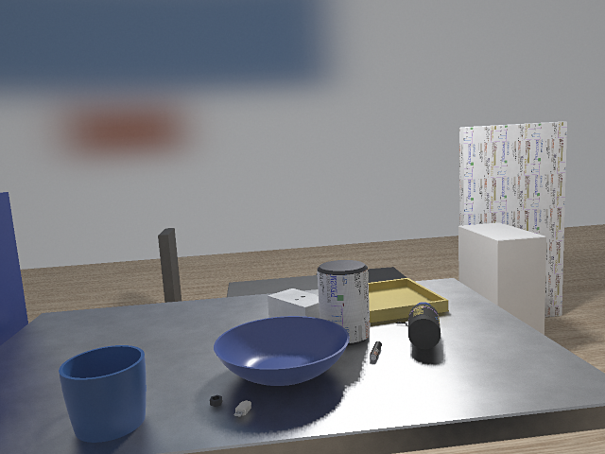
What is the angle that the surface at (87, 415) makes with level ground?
84 deg
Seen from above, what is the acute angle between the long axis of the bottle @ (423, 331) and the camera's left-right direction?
77 deg
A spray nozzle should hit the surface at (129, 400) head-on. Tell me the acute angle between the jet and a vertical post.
85 deg
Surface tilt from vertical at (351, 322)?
0 deg
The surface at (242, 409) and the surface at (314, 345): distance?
6.7 inches
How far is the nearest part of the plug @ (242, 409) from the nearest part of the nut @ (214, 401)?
1.0 inches
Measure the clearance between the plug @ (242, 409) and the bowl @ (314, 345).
1.0 inches
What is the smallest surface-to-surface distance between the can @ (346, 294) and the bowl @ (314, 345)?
0.5 inches
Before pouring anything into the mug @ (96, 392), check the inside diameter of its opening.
3.1 inches
